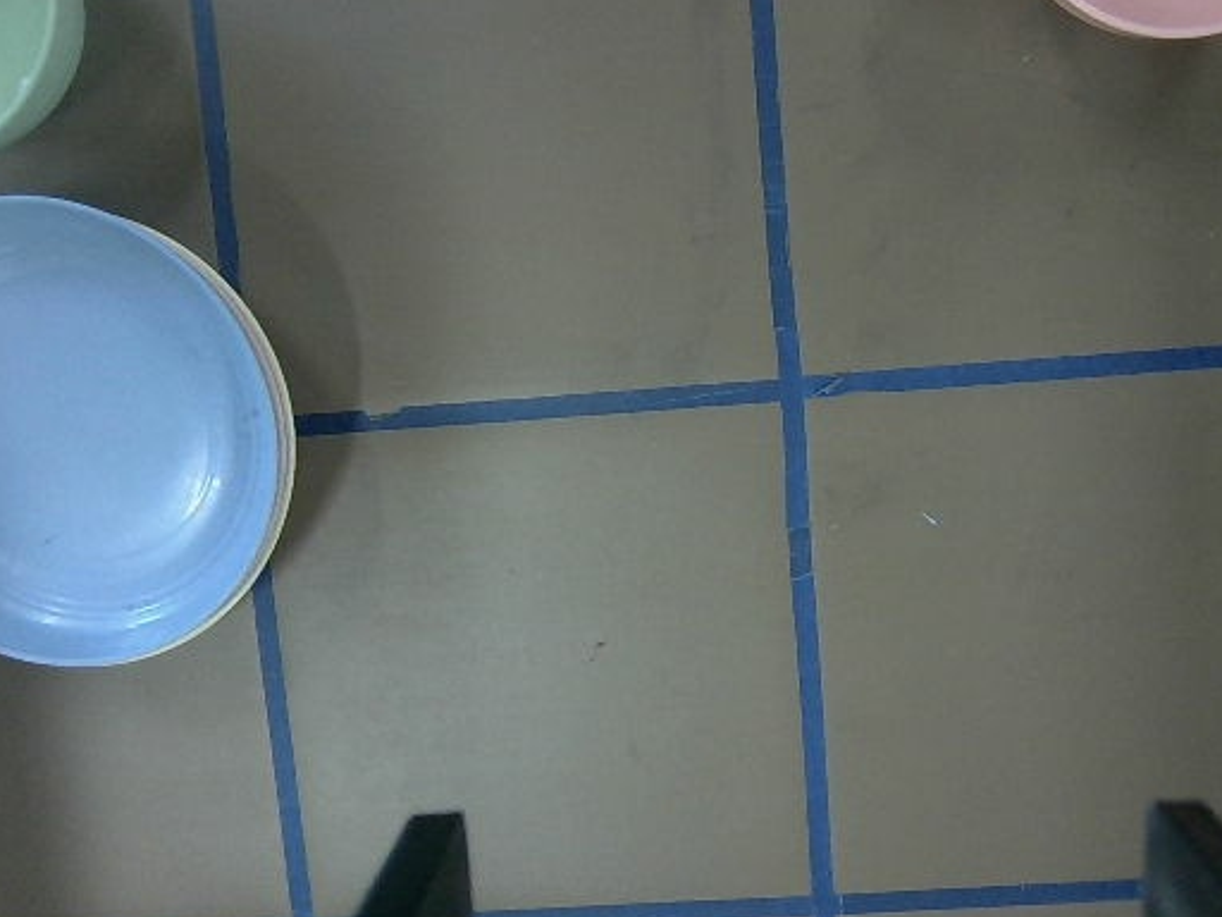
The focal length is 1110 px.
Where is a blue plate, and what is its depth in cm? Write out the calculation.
Pixel: (122, 438)
Edges: (121, 220), (121, 660)
Size in the image = 660 - 220 = 440 px
True size: about 19.2 cm
Distance from the camera = focal length * true size / size in the image = 1110 * 19.2 / 440 = 48.4 cm
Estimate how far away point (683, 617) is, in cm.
50.4
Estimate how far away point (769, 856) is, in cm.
51.2
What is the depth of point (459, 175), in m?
0.49
